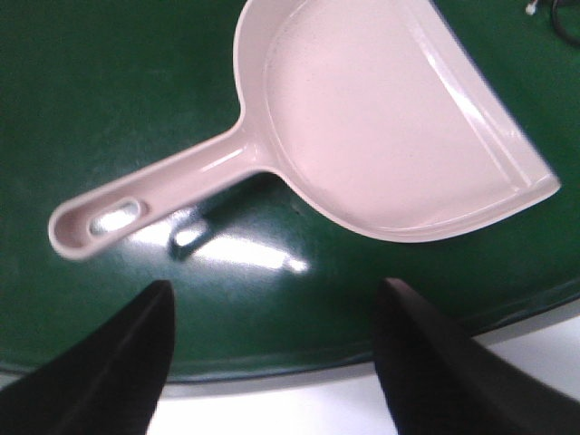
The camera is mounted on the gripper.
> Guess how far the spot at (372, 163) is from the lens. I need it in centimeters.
Approximately 32.5cm.
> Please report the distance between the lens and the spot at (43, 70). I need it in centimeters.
Estimated at 36.2cm.
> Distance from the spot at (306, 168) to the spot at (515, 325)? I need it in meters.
Close to 0.170m.
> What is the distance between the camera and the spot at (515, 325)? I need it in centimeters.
About 28.7cm.
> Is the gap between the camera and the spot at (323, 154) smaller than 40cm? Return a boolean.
True
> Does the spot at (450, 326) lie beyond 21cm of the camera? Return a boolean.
False
